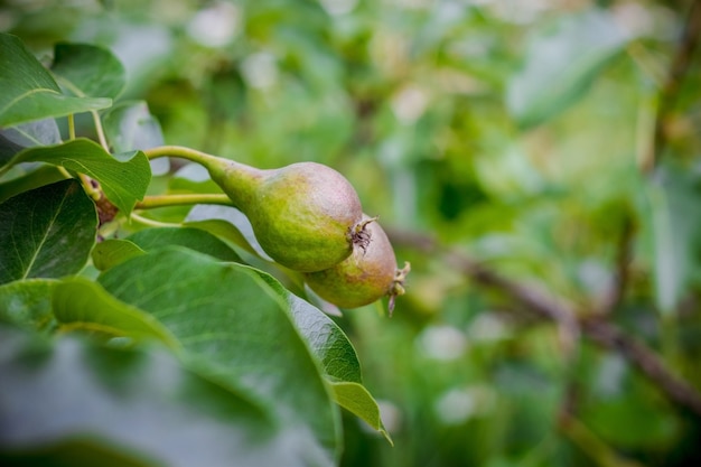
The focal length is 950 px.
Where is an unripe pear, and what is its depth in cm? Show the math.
Position in the image: (295, 211)
Endpoints: (204, 164), (361, 244)
Apparent size = sqrt((361 - 204)^2 + (244 - 164)^2) = 176 px
Real size: about 5.1 cm
Distance = focal length * real size / apparent size = 950 * 5.1 / 176 = 27.5 cm
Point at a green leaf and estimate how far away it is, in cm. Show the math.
Position in the image: (233, 336)
Endpoints: (141, 255), (338, 428)
Apparent size = sqrt((338 - 141)^2 + (428 - 255)^2) = 262 px
Real size: about 6.4 cm
Distance = focal length * real size / apparent size = 950 * 6.4 / 262 = 23.2 cm
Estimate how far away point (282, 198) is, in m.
0.28
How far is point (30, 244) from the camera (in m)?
0.28
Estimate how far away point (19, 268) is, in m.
0.28
